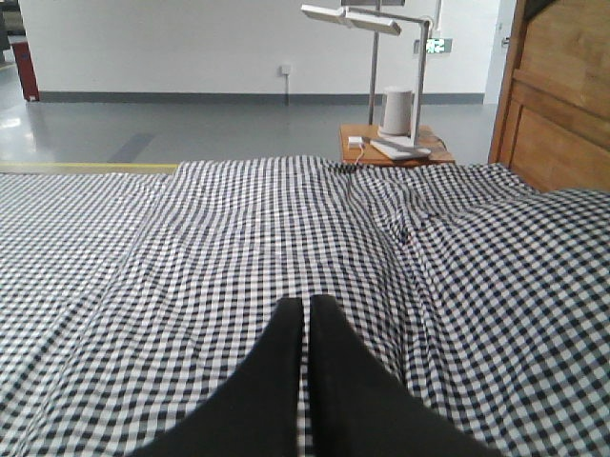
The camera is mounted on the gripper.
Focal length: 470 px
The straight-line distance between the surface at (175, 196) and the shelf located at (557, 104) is 97.2cm.
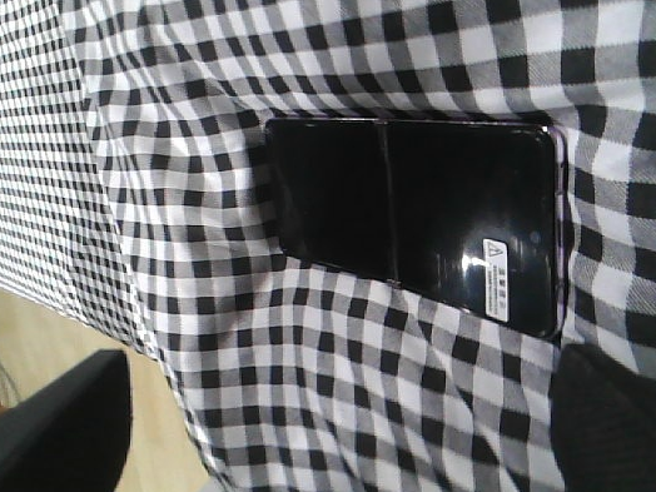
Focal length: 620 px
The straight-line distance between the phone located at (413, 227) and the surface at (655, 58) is 11.8cm.
